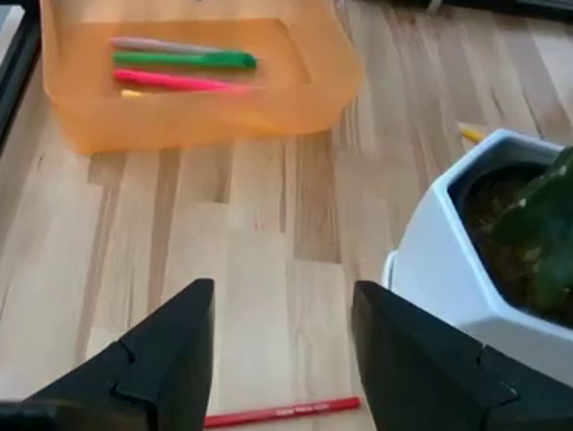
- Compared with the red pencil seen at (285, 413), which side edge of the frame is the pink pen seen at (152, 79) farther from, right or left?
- right
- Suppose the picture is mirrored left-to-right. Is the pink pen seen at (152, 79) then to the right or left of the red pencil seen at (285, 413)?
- right
